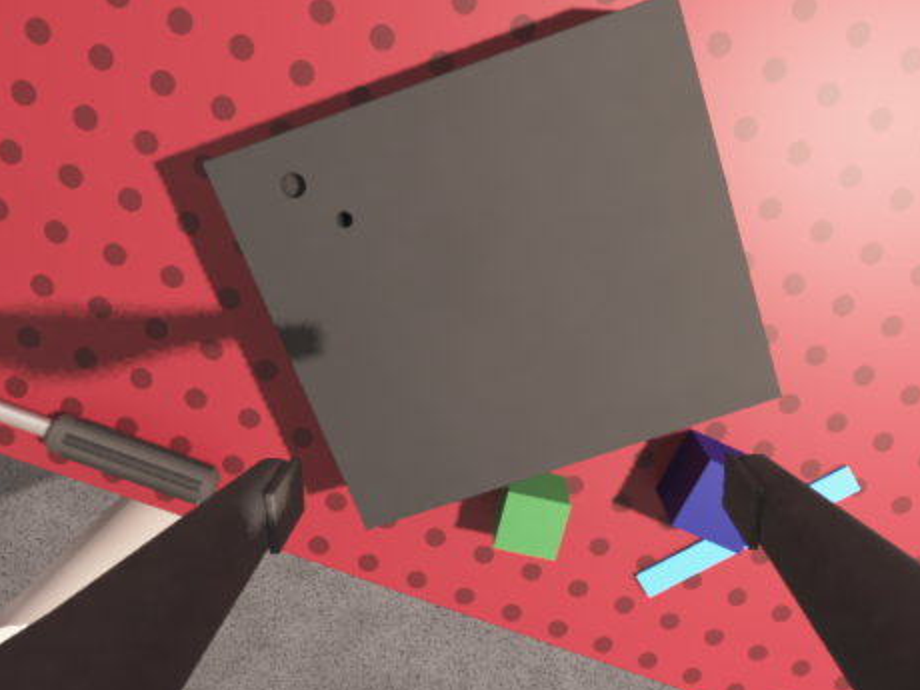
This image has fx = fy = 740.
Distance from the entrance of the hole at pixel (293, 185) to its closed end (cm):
0.6 centimeters
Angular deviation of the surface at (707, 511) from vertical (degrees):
90°
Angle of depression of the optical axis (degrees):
73°
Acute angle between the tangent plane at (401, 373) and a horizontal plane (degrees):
0°
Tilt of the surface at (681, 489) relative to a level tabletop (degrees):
89°
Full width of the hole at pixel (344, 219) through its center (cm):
0.7 centimeters
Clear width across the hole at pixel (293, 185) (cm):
1.0 centimeters
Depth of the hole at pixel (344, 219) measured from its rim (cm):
1.2 centimeters
